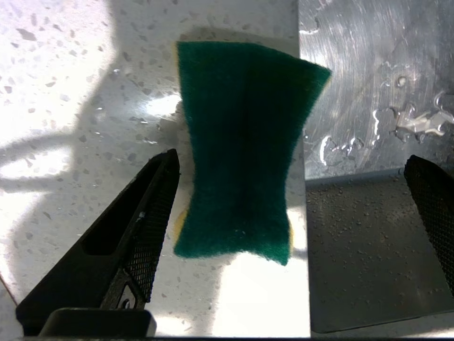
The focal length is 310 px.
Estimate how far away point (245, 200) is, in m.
0.136
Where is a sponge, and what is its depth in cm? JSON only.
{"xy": [251, 88], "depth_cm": 11.6}
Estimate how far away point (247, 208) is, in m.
0.138
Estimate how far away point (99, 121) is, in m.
0.132
